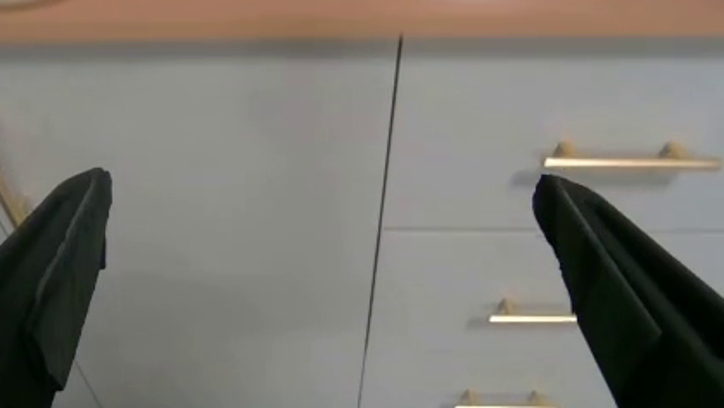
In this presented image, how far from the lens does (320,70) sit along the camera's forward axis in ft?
1.295

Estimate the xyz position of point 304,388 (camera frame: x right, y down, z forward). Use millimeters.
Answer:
(-76, 239, 728)

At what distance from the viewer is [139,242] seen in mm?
514

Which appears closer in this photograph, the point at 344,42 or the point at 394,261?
the point at 344,42

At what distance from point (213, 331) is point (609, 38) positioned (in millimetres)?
476

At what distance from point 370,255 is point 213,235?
5.88 inches

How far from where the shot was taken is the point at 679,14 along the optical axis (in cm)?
38.5

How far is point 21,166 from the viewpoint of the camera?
441 mm

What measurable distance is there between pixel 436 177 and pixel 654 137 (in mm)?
165

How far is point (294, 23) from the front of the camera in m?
0.355

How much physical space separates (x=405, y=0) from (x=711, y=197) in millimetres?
328

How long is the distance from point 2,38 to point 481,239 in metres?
0.420

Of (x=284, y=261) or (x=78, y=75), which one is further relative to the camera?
(x=284, y=261)

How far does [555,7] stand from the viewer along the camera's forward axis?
37.6 cm

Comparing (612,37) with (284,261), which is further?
(284,261)

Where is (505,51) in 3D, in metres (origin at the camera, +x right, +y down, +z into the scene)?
(0.095, -0.104, 0.397)

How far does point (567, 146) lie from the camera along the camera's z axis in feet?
1.515

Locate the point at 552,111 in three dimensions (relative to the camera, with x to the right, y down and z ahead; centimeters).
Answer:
(13.8, -6.9, 43.8)

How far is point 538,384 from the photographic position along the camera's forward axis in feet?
2.416

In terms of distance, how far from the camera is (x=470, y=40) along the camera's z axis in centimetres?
38.9

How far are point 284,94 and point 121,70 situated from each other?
0.118 m
